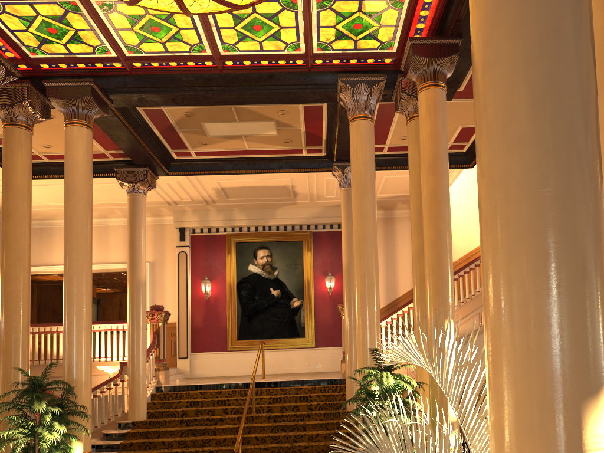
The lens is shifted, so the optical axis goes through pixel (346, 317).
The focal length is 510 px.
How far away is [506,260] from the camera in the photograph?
4.71ft

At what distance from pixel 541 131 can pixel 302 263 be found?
547 inches

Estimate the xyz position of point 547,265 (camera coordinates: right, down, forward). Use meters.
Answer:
(0.55, -0.14, 1.37)

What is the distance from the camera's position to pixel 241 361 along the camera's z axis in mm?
14869

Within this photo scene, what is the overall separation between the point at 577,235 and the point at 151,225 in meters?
15.5

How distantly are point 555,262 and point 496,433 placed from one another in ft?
1.66

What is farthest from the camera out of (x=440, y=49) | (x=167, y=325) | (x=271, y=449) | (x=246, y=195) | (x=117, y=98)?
(x=167, y=325)

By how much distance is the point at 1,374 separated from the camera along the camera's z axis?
265 inches

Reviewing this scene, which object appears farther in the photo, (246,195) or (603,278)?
(246,195)

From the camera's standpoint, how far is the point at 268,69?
23.9 feet

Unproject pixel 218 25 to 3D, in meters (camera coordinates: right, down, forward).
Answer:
(-1.58, -3.60, 6.31)

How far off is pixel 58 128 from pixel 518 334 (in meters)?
9.94

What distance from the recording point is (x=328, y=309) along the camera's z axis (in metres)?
15.1

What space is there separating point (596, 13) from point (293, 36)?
16.7ft

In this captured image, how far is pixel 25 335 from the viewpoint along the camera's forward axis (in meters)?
6.89

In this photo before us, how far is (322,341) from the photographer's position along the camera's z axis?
49.3 ft

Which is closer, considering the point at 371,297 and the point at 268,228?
the point at 371,297

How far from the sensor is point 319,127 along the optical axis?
30.7 ft

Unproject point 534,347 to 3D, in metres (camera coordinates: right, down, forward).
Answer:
(0.52, 0.08, 1.38)

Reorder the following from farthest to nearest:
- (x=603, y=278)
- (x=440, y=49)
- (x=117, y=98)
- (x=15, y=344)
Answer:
(x=117, y=98)
(x=15, y=344)
(x=440, y=49)
(x=603, y=278)

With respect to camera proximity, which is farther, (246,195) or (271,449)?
(246,195)

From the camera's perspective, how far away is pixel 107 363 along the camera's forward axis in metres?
11.2

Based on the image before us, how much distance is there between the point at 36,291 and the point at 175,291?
18.7 ft
